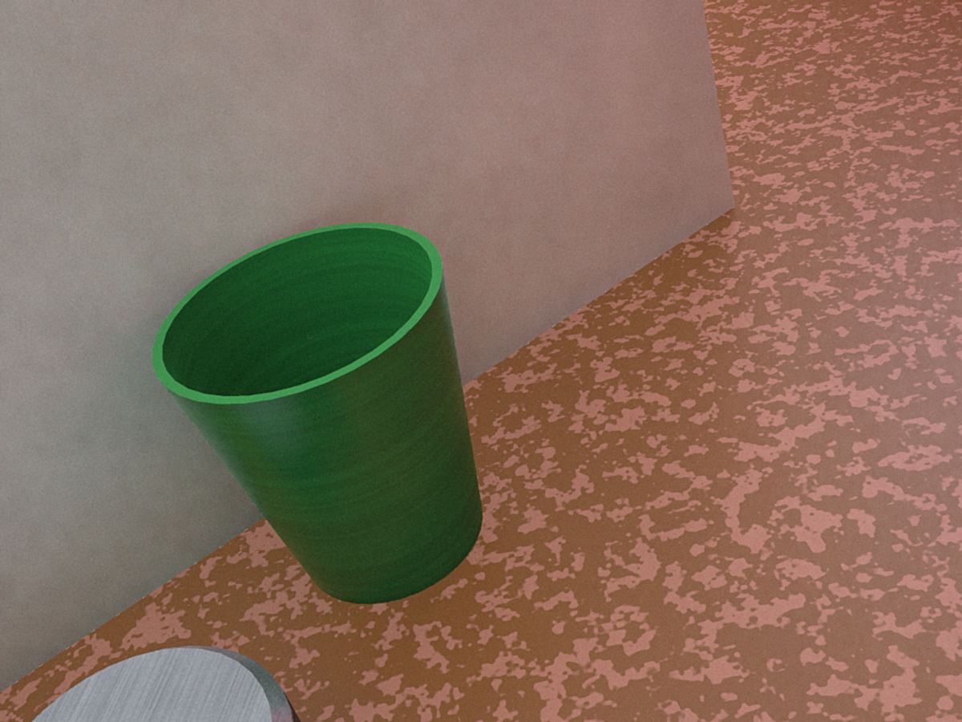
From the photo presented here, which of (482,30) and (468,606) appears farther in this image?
(482,30)

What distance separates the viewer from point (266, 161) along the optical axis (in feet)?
1.19

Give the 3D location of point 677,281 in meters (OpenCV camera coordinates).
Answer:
(0.076, -0.031, 0.458)

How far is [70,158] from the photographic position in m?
0.33

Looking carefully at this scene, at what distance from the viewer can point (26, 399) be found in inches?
13.60

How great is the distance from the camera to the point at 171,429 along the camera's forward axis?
37.7 cm

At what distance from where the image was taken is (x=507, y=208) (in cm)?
42.3

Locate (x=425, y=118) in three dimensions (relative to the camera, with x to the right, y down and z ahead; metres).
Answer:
(-0.018, -0.080, 0.389)

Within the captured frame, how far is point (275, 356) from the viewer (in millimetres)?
377

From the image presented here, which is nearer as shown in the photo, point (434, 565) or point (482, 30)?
point (434, 565)

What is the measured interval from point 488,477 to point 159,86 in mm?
161

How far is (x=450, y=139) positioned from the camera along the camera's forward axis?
398 millimetres

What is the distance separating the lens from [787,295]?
43.3cm

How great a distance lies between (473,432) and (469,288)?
0.05m

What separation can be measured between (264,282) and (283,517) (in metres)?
0.08

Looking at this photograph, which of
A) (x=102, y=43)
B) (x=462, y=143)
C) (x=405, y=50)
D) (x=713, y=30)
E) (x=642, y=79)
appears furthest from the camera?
(x=713, y=30)

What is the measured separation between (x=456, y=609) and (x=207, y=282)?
12.4 cm

